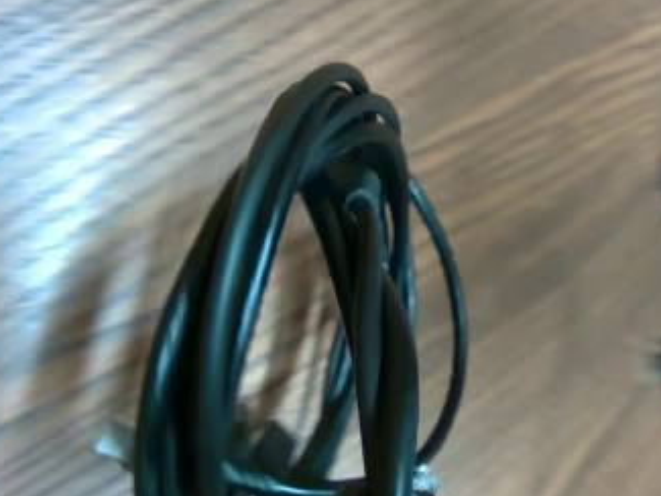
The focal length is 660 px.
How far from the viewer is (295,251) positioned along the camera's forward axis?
0.238m

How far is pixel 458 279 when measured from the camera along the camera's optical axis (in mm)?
265

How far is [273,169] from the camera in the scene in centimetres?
11.8

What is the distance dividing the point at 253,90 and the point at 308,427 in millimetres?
120

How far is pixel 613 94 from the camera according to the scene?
1.059 ft

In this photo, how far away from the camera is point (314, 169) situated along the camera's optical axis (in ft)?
0.406

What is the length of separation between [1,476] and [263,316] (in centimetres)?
9.0

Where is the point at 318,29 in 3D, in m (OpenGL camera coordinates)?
(-0.004, 0.079, -0.246)

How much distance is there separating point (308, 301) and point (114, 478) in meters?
0.085

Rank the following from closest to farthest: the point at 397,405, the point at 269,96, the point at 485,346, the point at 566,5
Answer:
the point at 397,405
the point at 269,96
the point at 485,346
the point at 566,5

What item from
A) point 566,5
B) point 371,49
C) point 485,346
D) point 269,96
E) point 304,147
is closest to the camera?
point 304,147

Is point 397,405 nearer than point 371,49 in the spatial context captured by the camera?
Yes

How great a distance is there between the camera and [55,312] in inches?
7.94

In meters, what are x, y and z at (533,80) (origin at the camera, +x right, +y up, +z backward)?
(0.093, 0.076, -0.297)

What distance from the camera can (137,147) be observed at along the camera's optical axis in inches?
8.45

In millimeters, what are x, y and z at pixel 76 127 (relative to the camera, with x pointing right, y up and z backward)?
(-75, 36, -207)

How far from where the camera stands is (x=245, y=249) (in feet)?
0.367

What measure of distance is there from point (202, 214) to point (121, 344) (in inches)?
1.91

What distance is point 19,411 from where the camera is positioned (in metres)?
0.196

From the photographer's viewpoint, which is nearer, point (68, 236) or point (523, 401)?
point (68, 236)

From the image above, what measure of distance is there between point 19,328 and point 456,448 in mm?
169

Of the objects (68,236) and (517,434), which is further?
(517,434)

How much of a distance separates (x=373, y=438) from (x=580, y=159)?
261 mm
